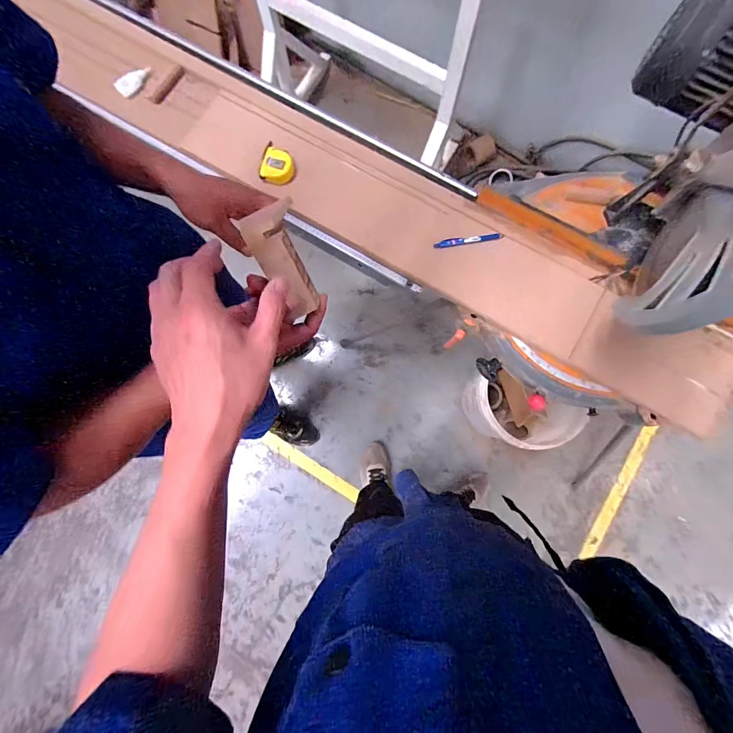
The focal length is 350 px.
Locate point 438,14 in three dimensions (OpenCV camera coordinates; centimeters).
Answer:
(25.2, -123.4, 123.7)

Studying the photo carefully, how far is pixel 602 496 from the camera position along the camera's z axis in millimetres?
1306

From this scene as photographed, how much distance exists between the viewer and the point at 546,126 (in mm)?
1421

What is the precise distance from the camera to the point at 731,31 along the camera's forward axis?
1.752ft

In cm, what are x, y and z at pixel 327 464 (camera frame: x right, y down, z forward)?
(-14.8, 37.6, 135.2)

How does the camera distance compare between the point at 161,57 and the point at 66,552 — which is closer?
the point at 161,57

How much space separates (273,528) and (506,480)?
2.893 ft

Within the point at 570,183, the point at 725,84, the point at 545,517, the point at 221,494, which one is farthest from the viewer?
the point at 545,517

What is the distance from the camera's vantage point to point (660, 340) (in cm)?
67.5

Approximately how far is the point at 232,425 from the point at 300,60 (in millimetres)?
1921

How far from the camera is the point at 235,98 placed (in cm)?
81.6

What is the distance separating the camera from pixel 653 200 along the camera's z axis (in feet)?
2.246

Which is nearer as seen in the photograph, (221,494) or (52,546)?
(221,494)

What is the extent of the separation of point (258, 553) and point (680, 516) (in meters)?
1.571

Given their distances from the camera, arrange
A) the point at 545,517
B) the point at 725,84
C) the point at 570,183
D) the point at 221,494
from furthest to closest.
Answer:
the point at 545,517 → the point at 570,183 → the point at 725,84 → the point at 221,494

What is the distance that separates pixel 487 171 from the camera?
58.99 inches

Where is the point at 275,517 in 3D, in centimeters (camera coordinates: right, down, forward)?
(-34.2, 56.3, 131.9)

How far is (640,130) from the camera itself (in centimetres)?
117.9

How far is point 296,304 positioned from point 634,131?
1477 mm

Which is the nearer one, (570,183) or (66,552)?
(570,183)

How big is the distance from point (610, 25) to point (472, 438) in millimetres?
1430

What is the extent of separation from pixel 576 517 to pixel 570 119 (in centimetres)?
149.8

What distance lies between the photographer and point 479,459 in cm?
134.3
